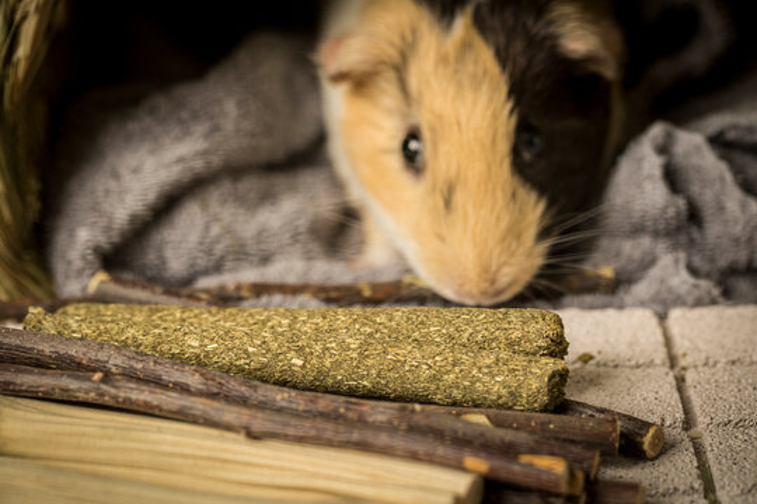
From where the picture was taken, the compressed herb stick near (349, 350) is about 25 cm away.
Measured along its longest side, the compressed herb stick near (349, 350) is about 13 cm.
The real-world width of the compressed herb stick near (349, 350) is close to 2 cm.
